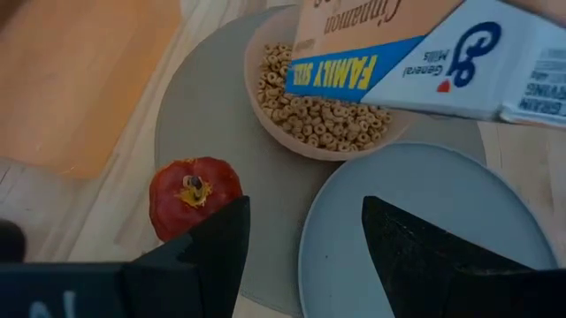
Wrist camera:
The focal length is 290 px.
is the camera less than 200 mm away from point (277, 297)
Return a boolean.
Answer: false
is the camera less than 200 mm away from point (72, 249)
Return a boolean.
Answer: false
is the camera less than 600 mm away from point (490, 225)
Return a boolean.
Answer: true
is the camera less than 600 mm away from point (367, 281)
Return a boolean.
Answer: true
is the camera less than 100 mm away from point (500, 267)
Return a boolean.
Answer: true
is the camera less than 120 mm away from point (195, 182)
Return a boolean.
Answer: false
